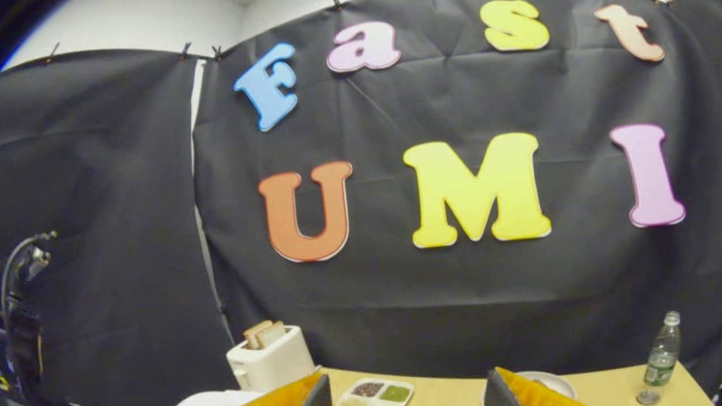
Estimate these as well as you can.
Query: Find the distance between point (547, 135) and the camera.
Result: 67.8 centimetres
Query: Along the viewing direction, how far away is point (250, 274)?
Result: 91.7 centimetres
Query: What distance separates point (325, 49) from the camera?
Result: 94.9 centimetres
Query: Which object has the greater depth, point (529, 333) or point (451, 397)?
Result: point (529, 333)
Query: How far apart, point to point, are point (529, 333) and point (451, 397)?
Result: 27.4 centimetres
Query: What distance separates point (248, 197) from the camera?
Result: 96.5 centimetres
